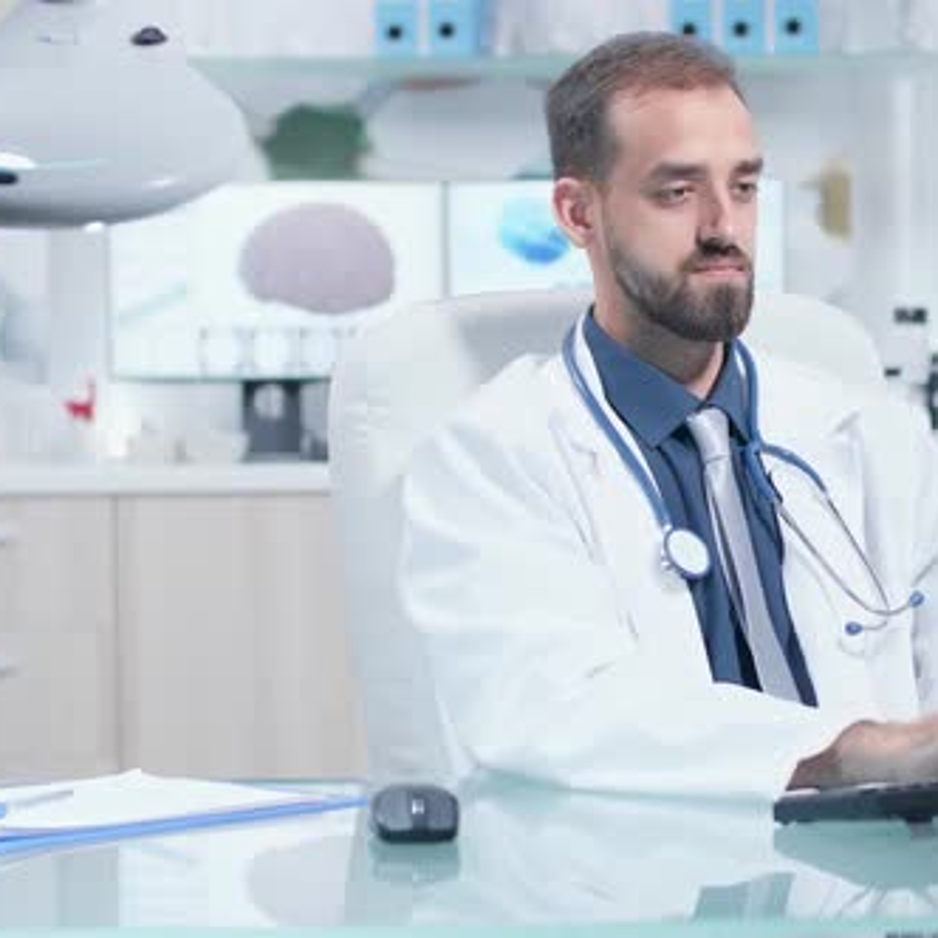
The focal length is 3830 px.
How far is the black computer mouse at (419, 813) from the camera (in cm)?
254.0
